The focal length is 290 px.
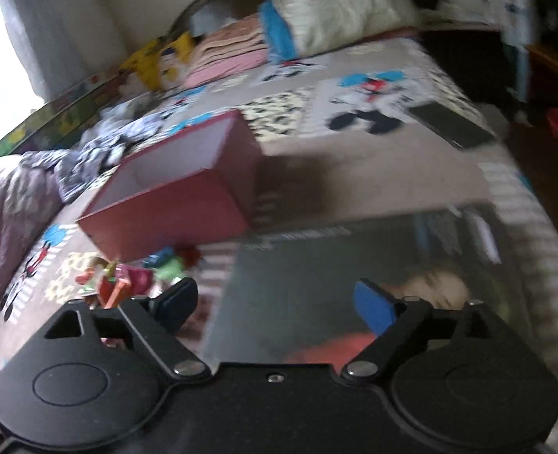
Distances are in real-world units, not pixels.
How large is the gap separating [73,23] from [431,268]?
2.310 meters

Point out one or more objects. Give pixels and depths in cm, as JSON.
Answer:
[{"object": "pale pillow", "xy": [338, 6], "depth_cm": 94.1}, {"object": "dark flat slab", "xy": [455, 123], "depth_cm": 39.4}, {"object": "packets", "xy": [134, 276], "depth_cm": 33.3}]

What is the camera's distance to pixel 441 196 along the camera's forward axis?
307 mm

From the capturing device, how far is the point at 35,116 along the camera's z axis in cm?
110.0

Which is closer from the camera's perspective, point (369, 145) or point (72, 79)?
point (369, 145)

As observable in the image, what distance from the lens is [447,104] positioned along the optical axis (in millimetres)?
456

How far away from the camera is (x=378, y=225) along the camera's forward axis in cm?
26.9

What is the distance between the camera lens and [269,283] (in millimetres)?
269

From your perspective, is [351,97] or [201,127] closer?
[201,127]

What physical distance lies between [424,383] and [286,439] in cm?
3.1

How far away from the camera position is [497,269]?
7.38 inches

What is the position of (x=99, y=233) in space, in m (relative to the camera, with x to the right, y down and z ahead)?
(-0.279, 0.012, 0.394)

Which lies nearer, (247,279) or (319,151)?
(247,279)

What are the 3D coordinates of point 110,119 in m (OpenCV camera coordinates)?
(-0.878, -0.554, 1.263)

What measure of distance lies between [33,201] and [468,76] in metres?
2.025

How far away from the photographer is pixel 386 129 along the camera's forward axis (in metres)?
0.452

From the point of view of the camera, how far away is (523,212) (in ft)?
0.803

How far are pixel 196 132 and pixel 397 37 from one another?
3.263 ft
